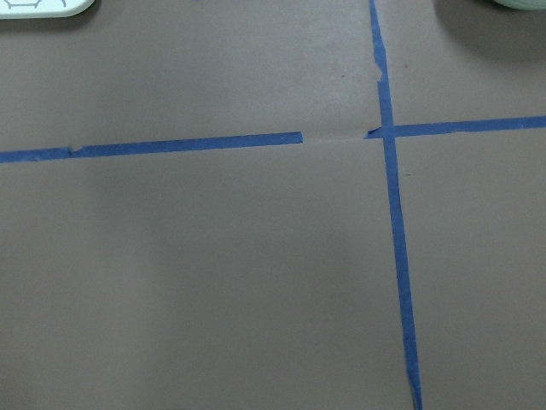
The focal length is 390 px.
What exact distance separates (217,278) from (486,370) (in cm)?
21.9

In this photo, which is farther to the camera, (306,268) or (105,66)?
(105,66)

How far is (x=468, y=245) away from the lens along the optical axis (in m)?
0.315

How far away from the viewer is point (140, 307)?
31.2cm

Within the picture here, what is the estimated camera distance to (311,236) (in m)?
0.318

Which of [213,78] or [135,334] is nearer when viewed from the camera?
[135,334]

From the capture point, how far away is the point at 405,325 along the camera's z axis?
307mm

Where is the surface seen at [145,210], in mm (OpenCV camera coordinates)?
(-105, 6, 323)

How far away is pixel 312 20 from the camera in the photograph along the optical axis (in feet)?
1.137

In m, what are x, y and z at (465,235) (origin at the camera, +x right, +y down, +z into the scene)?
(0.153, 0.025, 0.317)

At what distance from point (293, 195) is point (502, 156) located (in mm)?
175

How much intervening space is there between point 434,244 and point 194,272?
0.193m

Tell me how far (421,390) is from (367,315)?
0.068 meters

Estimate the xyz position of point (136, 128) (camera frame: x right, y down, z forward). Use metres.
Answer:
(-0.116, -0.063, 0.333)

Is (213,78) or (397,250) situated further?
(213,78)

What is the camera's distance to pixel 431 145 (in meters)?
0.328

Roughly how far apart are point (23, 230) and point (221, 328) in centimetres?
18.1

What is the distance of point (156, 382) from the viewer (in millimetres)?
303

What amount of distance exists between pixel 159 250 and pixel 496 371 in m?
0.278

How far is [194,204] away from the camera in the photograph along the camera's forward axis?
0.323m

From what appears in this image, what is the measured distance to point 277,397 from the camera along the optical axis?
0.300 metres
